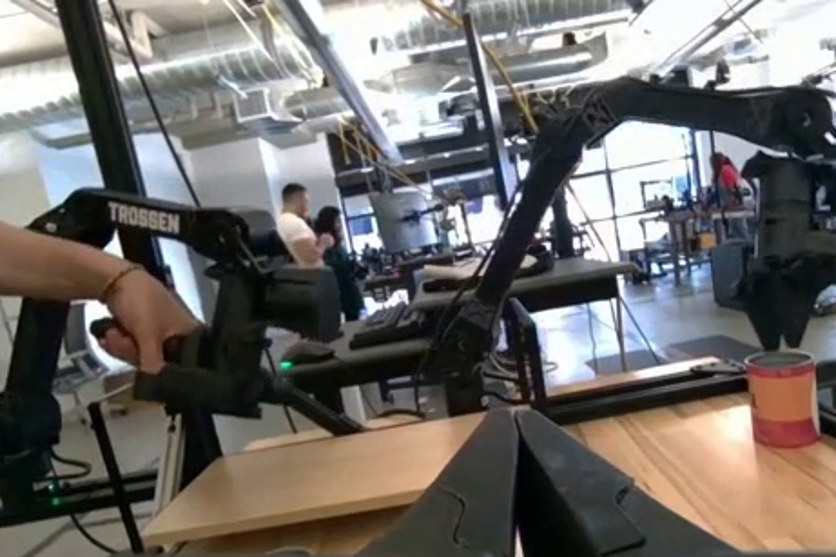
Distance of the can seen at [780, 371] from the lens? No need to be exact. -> 0.59 metres
